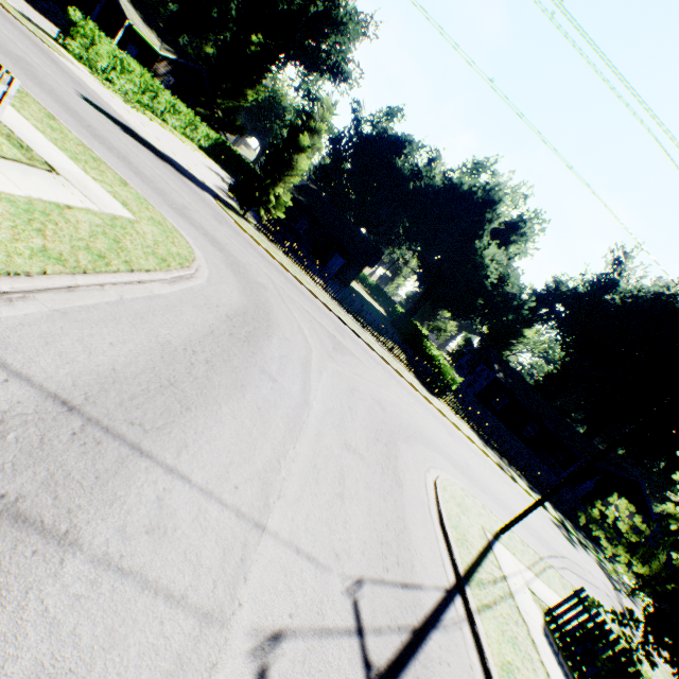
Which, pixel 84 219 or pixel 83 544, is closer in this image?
pixel 83 544

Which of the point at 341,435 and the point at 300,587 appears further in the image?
the point at 341,435

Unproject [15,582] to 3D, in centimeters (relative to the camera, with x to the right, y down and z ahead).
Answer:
(-228, 171, 239)

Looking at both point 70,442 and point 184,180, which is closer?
point 70,442

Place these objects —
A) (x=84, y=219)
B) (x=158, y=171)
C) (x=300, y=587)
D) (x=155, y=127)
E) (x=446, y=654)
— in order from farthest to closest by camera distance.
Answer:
1. (x=155, y=127)
2. (x=158, y=171)
3. (x=84, y=219)
4. (x=446, y=654)
5. (x=300, y=587)

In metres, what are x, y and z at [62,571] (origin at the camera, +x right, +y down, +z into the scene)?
(-2.14, 1.79, 2.62)

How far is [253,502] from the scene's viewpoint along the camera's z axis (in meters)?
4.54

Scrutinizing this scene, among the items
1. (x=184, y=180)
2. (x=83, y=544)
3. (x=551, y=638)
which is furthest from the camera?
(x=184, y=180)

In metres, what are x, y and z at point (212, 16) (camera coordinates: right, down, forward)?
(-12.65, -32.23, 33.88)

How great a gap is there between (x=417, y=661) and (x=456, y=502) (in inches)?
243

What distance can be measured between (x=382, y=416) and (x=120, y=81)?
103ft

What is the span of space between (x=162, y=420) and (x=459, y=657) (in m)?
5.70

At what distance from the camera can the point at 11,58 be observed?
1188 centimetres

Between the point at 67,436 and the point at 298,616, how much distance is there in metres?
3.12

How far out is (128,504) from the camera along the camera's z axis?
11.0 feet

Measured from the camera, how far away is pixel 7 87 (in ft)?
20.9

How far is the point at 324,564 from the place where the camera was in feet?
15.1

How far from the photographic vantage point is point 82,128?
11719mm

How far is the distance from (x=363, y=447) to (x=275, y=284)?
28.8 feet

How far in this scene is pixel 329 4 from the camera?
4172cm

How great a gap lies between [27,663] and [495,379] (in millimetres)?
40528

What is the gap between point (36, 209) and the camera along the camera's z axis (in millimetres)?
5859

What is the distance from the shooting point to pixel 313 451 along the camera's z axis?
663 cm
